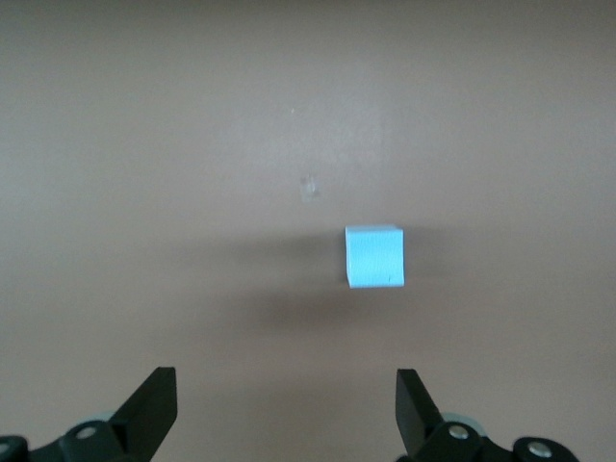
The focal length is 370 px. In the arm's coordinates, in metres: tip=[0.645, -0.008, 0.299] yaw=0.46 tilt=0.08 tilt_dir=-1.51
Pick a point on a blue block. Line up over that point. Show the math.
Blue block: at (375, 247)
Where the gripper would land: (310, 245)
Offset right in the image ≈ 0.075 m
Offset up in the image ≈ 0.007 m
Image right, in the arm's axes = (cos(yaw), sin(yaw)) = (cos(0.46), sin(0.46)) = (0.896, 0.444)
Image up, in the arm's axes = (-sin(yaw), cos(yaw)) = (-0.444, 0.896)
Move = offset right × image right + offset up × image up = 0.075 × (0.896, 0.444) + 0.007 × (-0.444, 0.896) = (0.064, 0.040) m
Target = tip + move = (0.645, -0.008) + (0.064, 0.040) = (0.709, 0.032) m
Length of the move = √(0.064² + 0.040²) = 0.075 m
Lined up before the move (within 0.02 m)? 0.075 ≥ 0.02, so no
